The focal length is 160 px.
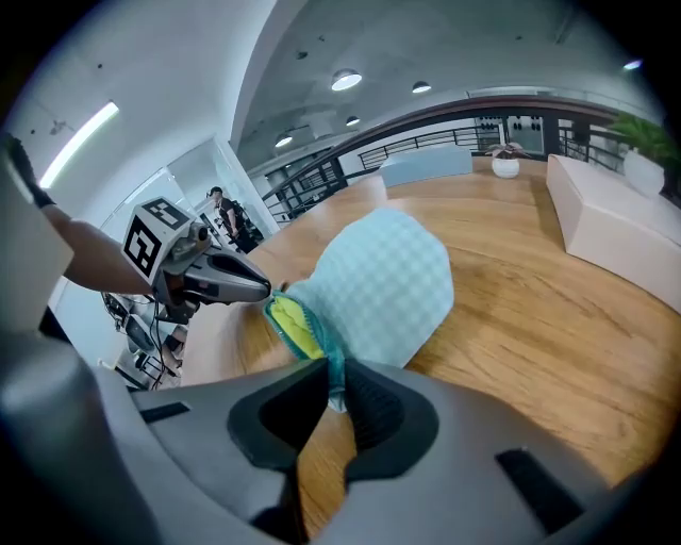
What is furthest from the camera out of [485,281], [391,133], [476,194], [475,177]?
[391,133]

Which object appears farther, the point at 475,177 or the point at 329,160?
the point at 329,160

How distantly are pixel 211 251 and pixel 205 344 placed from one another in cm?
15.1

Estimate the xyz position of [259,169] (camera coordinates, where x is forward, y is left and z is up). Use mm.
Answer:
(4027, 2477, 3320)

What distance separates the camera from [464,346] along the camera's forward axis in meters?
0.085

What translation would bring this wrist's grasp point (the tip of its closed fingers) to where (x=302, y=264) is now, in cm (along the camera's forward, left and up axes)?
(15.1, 5.5, 7.7)

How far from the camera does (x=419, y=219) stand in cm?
21.8

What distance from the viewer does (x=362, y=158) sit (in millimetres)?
5671

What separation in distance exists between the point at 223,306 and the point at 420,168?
21.87 inches

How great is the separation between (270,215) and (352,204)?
2673 mm

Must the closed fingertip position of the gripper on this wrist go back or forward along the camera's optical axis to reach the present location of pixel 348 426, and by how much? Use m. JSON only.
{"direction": "back", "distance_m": 0.028}

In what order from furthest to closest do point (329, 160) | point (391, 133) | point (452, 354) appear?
point (329, 160) > point (391, 133) > point (452, 354)

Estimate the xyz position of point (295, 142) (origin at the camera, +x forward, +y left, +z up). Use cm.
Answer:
(384.0, 135.0, 407.5)

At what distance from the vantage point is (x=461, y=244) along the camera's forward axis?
5.89 inches

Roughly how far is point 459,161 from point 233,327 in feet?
1.899

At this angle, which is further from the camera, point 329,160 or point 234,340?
point 329,160

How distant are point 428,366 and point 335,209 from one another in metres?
0.436

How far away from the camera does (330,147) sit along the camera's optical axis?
17.131ft

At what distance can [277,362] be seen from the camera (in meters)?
0.136

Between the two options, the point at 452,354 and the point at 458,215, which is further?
the point at 458,215

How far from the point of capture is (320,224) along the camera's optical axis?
15.11 inches

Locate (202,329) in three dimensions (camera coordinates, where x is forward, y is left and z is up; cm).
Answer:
(24.9, 26.8, -9.8)

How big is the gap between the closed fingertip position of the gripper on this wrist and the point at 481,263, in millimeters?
155

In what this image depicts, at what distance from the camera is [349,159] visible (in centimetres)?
563.0

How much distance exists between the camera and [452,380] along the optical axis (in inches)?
2.95

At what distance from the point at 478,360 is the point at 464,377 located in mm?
14

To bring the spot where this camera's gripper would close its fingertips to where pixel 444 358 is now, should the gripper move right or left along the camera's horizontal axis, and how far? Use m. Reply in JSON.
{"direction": "right", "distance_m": 0.073}
